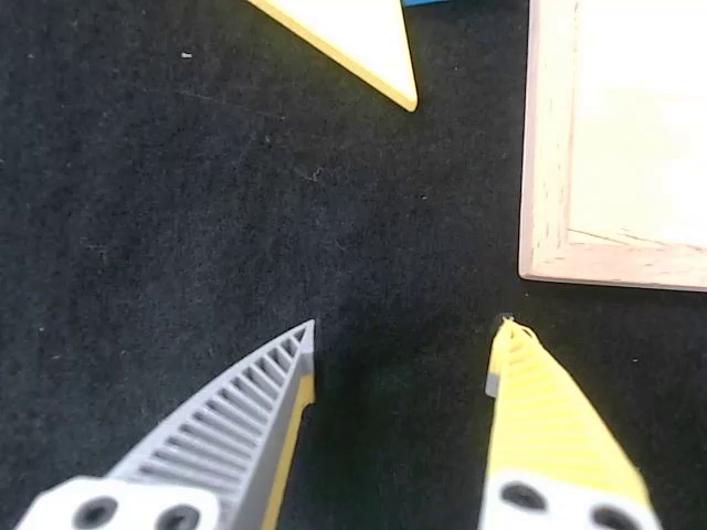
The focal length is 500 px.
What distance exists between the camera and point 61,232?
13.8cm

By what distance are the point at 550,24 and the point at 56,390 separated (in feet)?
0.55

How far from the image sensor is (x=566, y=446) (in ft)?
0.30

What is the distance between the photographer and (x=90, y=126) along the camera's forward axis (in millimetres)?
141

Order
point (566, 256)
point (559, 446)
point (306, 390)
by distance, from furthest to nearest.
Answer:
point (566, 256) > point (306, 390) > point (559, 446)

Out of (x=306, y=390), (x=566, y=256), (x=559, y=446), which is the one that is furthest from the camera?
(x=566, y=256)

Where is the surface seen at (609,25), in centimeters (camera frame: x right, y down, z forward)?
(7.6, -6.6, 14.3)

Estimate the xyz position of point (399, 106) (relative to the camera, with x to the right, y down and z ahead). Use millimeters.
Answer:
(16, -43, 141)

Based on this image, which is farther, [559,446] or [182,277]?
[182,277]

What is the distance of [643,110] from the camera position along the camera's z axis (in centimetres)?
14.0

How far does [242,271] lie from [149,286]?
0.03m

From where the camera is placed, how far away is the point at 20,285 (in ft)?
0.45

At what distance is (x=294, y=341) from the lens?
0.12 metres

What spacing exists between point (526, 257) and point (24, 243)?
13.6 cm

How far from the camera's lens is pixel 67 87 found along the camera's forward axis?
0.14 metres

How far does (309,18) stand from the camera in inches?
5.49

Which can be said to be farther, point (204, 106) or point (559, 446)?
point (204, 106)

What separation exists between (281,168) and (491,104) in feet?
0.20

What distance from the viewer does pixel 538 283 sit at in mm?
137

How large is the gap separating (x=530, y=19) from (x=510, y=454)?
0.388 feet

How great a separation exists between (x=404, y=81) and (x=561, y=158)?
0.05 m

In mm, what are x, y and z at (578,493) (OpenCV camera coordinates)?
(36, 36, 77)

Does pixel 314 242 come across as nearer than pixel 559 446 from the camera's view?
No
